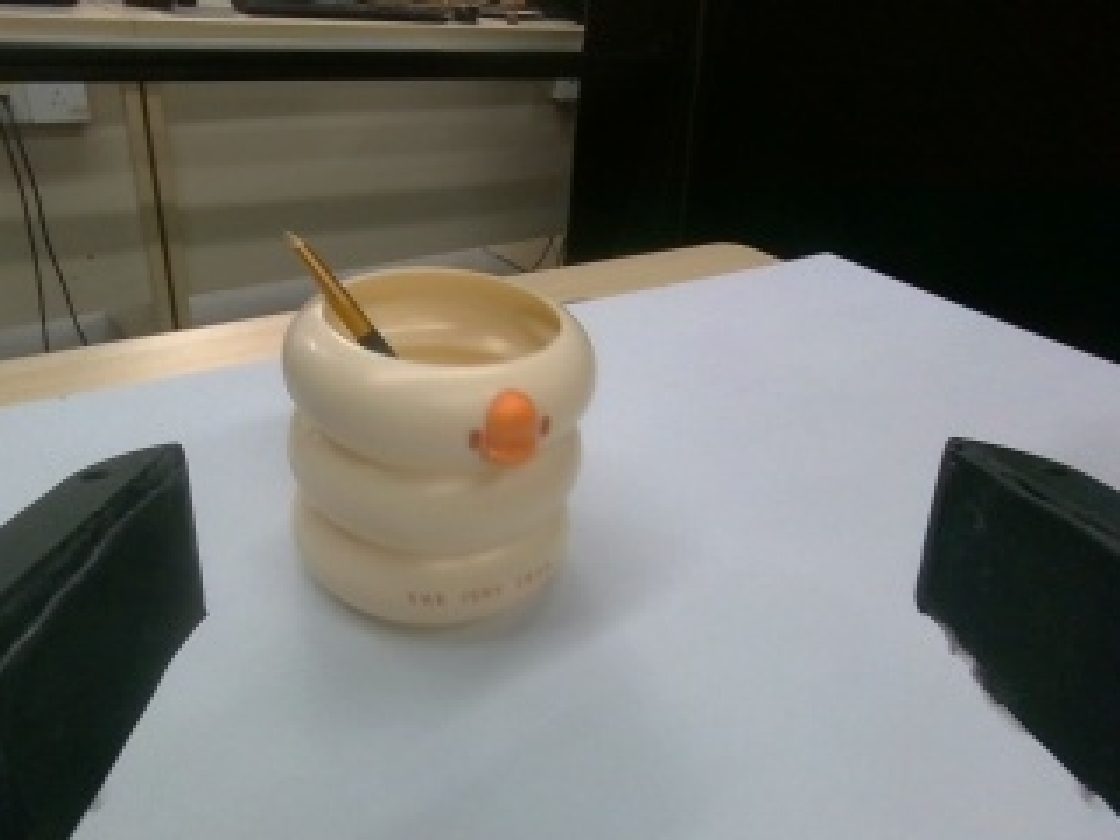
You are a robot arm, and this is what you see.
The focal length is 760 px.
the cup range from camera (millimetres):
217
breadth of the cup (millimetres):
96
